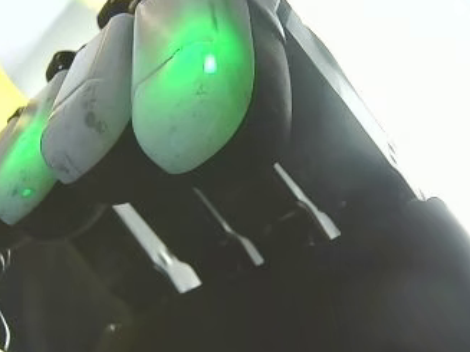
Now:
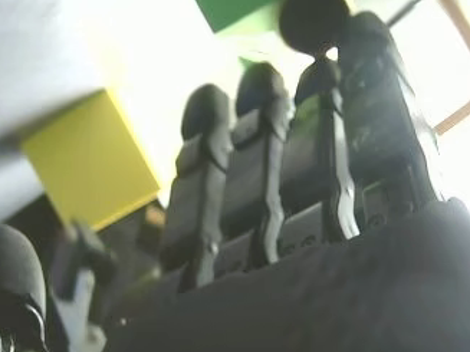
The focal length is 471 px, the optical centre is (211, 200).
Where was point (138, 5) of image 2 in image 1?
out of view
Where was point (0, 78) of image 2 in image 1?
out of view
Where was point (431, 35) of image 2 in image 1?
out of view
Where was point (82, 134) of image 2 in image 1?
out of view
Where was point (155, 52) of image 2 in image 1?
out of view
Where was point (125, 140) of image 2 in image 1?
out of view
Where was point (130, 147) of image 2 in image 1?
out of view
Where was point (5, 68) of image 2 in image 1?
out of view
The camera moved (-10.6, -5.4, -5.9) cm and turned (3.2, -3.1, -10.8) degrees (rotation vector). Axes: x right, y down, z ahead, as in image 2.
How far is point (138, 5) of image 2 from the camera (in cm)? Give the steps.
Same point in image 1: out of view, so can't triangulate
Estimated depth ≈ 29.1 cm
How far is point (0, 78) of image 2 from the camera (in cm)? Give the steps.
Same point in image 1: out of view, so can't triangulate
Estimated depth ≈ 28.5 cm
